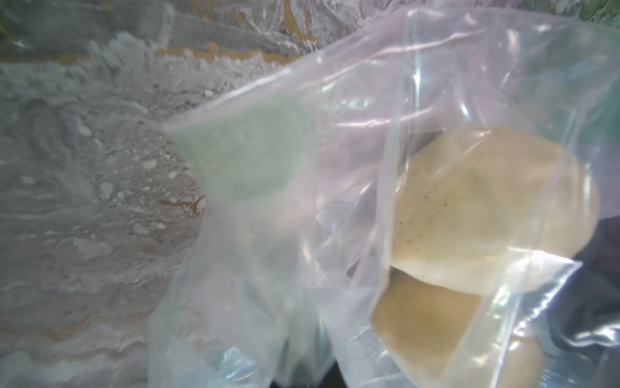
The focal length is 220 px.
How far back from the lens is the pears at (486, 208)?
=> 8.5cm
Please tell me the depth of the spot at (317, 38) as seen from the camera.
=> 9.0cm
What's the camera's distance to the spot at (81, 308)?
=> 8.3cm
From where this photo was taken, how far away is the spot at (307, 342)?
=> 7.2cm
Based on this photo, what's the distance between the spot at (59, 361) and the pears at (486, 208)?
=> 17.7cm
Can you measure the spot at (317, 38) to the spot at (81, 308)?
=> 13.6cm
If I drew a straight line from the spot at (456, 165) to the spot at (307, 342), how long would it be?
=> 8.8cm
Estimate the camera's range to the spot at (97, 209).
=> 7.6cm
